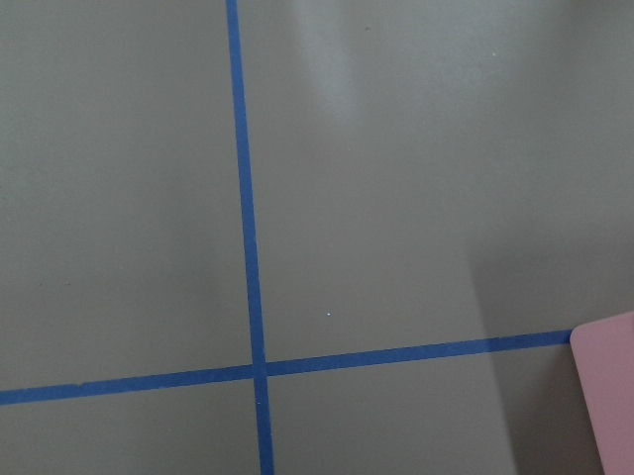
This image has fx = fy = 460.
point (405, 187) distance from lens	37.4 cm
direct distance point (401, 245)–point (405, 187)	4.9 cm
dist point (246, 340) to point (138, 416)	9.4 cm
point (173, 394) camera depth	33.8 cm
